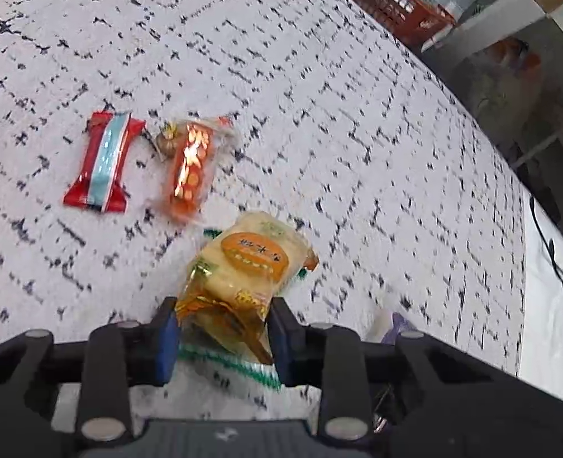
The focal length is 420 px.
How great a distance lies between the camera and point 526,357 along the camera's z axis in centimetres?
36.8

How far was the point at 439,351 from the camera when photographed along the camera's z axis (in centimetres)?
9.2

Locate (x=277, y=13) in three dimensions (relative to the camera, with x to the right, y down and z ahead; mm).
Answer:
(1, -214, 376)

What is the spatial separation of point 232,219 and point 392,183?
161 millimetres

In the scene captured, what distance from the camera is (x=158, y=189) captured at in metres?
0.234

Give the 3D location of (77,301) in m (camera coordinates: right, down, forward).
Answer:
(-0.098, 0.037, 0.183)

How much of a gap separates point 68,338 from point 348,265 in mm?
180

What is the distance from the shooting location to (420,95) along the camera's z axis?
457 mm

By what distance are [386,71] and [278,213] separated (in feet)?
0.896

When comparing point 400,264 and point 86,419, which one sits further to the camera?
point 400,264

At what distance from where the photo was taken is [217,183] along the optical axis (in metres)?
0.257

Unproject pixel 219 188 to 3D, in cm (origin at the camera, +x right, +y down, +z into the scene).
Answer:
(-3.8, -2.5, 25.7)

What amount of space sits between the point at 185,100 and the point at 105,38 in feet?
0.258

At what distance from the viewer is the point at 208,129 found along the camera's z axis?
0.757 ft

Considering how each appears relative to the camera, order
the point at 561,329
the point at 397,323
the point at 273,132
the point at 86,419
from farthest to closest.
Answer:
the point at 561,329, the point at 273,132, the point at 397,323, the point at 86,419

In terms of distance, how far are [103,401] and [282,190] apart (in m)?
0.222

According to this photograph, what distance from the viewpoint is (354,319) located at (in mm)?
257

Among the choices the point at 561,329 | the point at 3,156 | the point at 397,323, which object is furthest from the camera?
the point at 561,329

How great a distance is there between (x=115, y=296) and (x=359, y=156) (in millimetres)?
229

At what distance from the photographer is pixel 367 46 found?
0.446 m

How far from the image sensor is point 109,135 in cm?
21.5

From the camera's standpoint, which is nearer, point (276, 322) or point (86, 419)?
point (86, 419)

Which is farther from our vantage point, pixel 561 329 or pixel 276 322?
pixel 561 329
